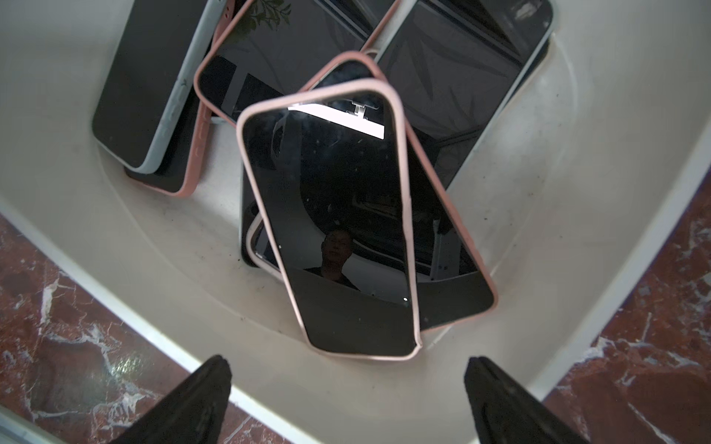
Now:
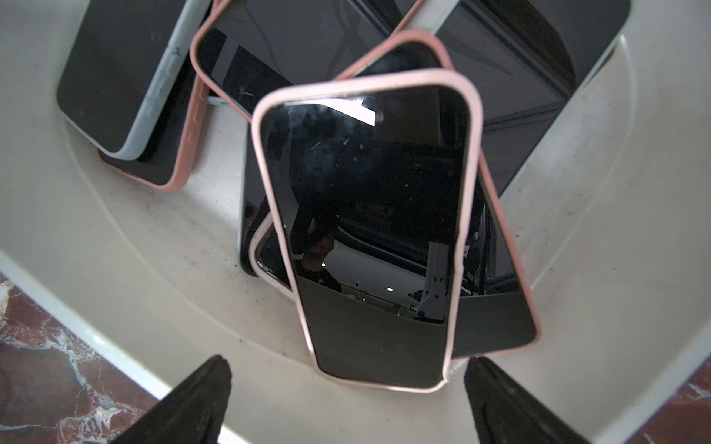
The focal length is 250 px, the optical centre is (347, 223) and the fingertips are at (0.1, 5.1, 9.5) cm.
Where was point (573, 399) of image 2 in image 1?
[520, 351]
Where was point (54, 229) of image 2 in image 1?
[92, 231]
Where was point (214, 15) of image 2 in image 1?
[214, 48]
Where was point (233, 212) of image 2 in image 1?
[234, 213]
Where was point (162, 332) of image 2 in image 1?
[176, 309]
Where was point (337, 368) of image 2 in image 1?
[325, 343]
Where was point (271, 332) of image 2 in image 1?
[269, 314]
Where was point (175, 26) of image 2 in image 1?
[183, 61]
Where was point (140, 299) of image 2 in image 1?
[158, 284]
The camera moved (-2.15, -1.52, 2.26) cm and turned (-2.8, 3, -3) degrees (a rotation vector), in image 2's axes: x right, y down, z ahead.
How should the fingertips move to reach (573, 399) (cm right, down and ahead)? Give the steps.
In image 1: (520, 351)
Lens distortion: small
Corrected for the turn = (520, 351) rotated by (2.8, -3, 3) degrees = (491, 340)
Disparity in x = 491 − 573 = -82 px
Pixels from centre = 491 − 347 = 144 px
Depth = (focal length × move right − pixels from centre × move ahead) / disparity = (250 × (-2.15) − 144 × 2.26) / (-82) = (-537.5 − 325.44) / (-82) = -862.94 / (-82) = 10.5 cm
Right of the camera ≈ 9.5 cm
Down from the camera ≈ 6.9 cm
From the fingertips = (right, down, depth) − fingertips = (9.5, 6.9, 10.5) − (0.1, 5.1, 9.5) = (9.4, 1.8, 1.0) cm
Between the fingers? no
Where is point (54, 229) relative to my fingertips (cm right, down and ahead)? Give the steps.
In image 1: (92, 231)
Lens distortion: small
Corrected for the turn = (92, 231) rotated by (2.8, -3, 3) degrees = (64, 204)
Disparity in y = 204 − 229 = -25 px
Pixels from centre = 204 − 223 = -19 px
Depth = (focal length × move down − pixels from centre × move ahead) / disparity = (250 × (-1.52) − (-19) × 2.26) / (-25) = (-380 − (-42.94)) / (-25) = -337.06 / (-25) = 13.5 cm
Right of the camera = (x − centre x) × depth / focal length = (54 − 347) × 13.5 / 250 = -15.8 cm
Down from the camera = (y − centre y) × depth / focal length = (229 − 223) × 13.5 / 250 = 0.3 cm
From the fingertips = (right, down, depth) − fingertips = (-15.8, 0.3, 13.5) − (0.1, 5.1, 9.5) = (-15.9, -4.8, 4.0) cm
Between the fingers? no
